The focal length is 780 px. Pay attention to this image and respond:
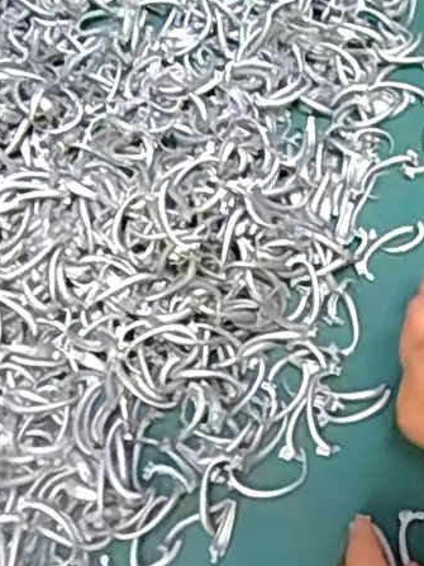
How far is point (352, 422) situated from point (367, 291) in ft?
0.177

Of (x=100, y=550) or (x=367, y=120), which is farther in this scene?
(x=367, y=120)

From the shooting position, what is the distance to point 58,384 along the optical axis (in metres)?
0.319

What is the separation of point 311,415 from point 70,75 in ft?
0.631

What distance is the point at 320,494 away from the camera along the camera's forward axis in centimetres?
30.0

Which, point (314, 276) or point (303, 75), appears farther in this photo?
point (303, 75)

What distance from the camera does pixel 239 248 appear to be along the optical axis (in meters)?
0.320

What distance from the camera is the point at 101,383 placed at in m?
0.318

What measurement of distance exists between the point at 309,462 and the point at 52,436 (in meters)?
0.100

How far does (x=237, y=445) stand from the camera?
0.305m

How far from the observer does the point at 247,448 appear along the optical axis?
0.999 ft

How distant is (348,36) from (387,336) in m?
0.145

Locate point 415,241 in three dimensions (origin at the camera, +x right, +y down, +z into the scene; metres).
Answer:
(0.087, -0.018, 0.326)

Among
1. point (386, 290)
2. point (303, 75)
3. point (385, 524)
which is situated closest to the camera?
point (385, 524)

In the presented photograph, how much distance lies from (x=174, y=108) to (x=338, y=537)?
19.4cm

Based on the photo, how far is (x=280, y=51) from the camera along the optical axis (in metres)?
0.353

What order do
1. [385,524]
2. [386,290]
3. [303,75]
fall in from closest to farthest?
[385,524]
[386,290]
[303,75]

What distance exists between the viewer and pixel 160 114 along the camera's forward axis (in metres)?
0.353

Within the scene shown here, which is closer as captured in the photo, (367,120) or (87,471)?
(87,471)

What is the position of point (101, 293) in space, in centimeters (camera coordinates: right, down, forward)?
(-4.4, 0.4, 32.1)

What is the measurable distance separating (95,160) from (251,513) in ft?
0.511

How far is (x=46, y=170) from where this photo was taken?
0.332 metres

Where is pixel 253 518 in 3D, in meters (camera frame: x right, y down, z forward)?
(0.016, 0.087, 0.299)
